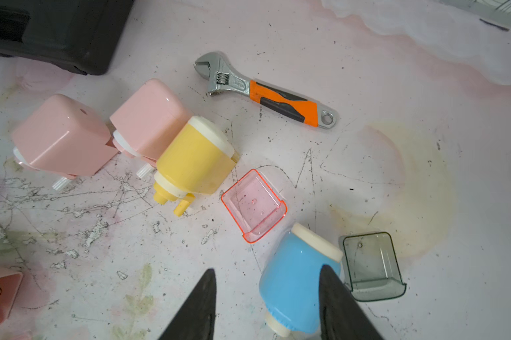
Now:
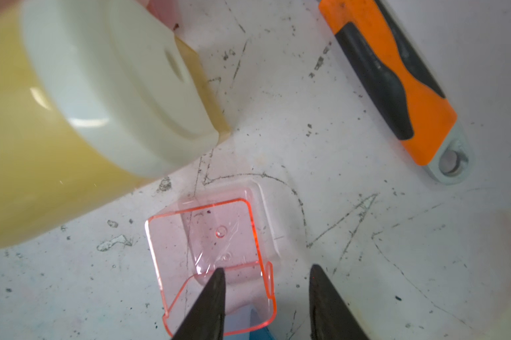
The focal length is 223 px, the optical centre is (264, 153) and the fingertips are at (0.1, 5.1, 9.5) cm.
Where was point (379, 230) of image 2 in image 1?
[321, 162]
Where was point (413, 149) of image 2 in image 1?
[308, 122]
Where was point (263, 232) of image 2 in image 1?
[272, 192]
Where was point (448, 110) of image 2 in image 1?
[311, 103]
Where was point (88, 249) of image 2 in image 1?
[197, 247]
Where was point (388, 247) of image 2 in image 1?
[330, 168]
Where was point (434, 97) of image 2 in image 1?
[303, 102]
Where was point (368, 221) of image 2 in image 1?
[314, 161]
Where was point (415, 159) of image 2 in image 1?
[313, 125]
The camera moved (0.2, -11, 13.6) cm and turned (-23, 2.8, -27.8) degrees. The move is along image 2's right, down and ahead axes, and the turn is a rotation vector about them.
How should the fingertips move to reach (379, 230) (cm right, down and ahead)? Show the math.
Match in image 1: (321, 162)
Lens distortion: small
Corrected for the turn = (321, 162) rotated by (23, -2.8, 27.8) degrees = (323, 98)
Shift in y = 98 - 230 = -132 px
Pixels from centre = 98 - 153 = -55 px
Depth = (focal length * move down - pixels from centre * move ahead) / shift = (223 * (-11) - (-55) * 13.6) / (-132) = (-2453 - (-748)) / (-132) = -1705 / (-132) = 12.9 cm
Right of the camera: about 6.7 cm
Down from the camera: about 4.2 cm
From the fingertips = (right, down, depth) - fingertips = (6.7, 4.2, 12.9) - (0.1, 5.1, 9.5) = (6.6, -0.9, 3.4) cm
Would the fingertips close on that exact spot? no
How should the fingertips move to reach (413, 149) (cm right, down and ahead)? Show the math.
Match in image 1: (308, 122)
Lens distortion: small
Corrected for the turn = (308, 122) rotated by (23, -2.8, 27.8) degrees = (335, 51)
Shift in y = 51 - 149 = -98 px
Pixels from centre = 51 - 153 = -102 px
Depth = (focal length * move down - pixels from centre * move ahead) / shift = (223 * (-11) - (-102) * 13.6) / (-98) = (-2453 - (-1387.2)) / (-98) = -1065.8 / (-98) = 10.9 cm
Right of the camera = (x - centre x) * depth / focal length = (413 - 264) * 10.9 / 223 = 7.3 cm
Down from the camera = (y - centre y) * depth / focal length = (149 - 153) * 10.9 / 223 = -0.2 cm
From the fingertips = (right, down, depth) - fingertips = (7.3, -0.2, 10.9) - (0.1, 5.1, 9.5) = (7.2, -5.3, 1.4) cm
Would the fingertips close on that exact spot? no
